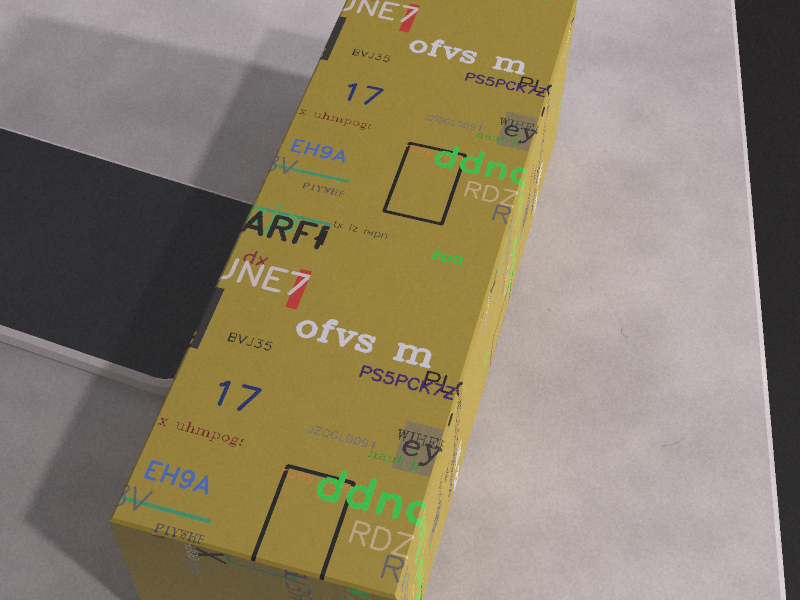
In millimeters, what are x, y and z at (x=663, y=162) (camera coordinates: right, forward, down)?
(91, 437, -47)

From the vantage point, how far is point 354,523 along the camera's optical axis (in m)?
0.288

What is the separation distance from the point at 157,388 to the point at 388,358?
95 millimetres

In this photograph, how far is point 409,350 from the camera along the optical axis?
1.033 feet

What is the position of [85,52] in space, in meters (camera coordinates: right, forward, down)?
(-0.116, 0.466, -0.091)

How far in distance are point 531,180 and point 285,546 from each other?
0.477ft

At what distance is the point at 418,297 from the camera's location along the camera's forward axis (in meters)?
0.324

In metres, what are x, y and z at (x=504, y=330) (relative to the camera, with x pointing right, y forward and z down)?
(0.033, 0.397, 0.010)

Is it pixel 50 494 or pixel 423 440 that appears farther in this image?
pixel 50 494

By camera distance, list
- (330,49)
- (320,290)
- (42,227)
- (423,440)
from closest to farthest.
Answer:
(423,440), (320,290), (330,49), (42,227)

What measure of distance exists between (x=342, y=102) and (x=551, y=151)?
10.0 cm

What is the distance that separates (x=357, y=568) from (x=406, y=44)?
0.167 m

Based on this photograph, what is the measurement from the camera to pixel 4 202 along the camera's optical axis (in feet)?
1.359

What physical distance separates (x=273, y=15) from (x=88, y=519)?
8.33 inches

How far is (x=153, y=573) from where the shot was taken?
1.010ft

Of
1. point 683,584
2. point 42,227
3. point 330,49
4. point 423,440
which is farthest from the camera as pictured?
point 42,227

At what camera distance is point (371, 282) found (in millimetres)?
327

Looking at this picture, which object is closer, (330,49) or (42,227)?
(330,49)

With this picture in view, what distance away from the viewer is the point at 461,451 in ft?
1.168

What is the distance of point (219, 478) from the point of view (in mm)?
294

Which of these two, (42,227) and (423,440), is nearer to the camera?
(423,440)

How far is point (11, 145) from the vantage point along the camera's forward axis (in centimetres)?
42.9

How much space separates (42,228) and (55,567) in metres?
0.115
